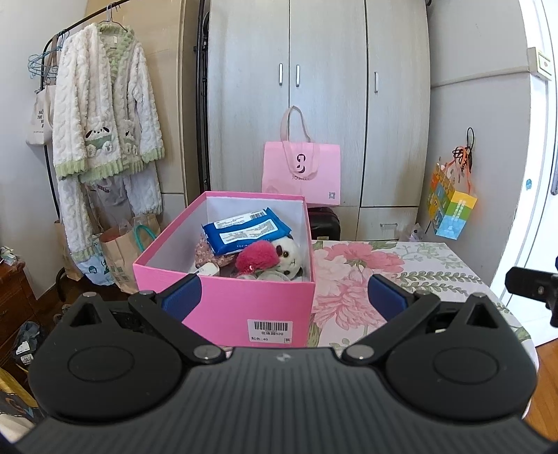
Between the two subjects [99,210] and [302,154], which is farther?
[99,210]

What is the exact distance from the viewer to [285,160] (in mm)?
1040

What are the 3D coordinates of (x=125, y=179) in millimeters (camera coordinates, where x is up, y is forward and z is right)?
(174, 1092, -760)

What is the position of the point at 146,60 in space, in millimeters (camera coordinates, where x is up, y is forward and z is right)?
(775, 1004, -678)

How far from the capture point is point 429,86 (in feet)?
3.317

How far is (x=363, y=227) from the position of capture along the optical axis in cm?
126.7

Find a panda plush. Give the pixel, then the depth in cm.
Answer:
[289,257], 39.8 cm

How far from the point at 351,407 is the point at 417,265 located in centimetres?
50.6

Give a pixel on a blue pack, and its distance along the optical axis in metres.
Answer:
[244, 231], 0.412 metres

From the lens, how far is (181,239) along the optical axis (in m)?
0.398

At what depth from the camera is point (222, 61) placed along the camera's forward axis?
956 millimetres

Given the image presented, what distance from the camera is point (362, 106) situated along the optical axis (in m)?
1.050

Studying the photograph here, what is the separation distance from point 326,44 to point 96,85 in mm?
953

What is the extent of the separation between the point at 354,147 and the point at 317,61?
0.420 metres

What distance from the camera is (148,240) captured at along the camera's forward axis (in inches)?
43.39

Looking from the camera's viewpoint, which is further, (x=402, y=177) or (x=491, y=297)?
(x=402, y=177)

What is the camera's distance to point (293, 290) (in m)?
0.250

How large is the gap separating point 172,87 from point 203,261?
106.3 centimetres

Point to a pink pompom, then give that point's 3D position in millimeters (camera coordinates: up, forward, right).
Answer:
[257,257], at (-58, 355, -33)

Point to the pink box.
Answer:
[230, 304]

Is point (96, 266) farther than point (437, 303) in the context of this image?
Yes
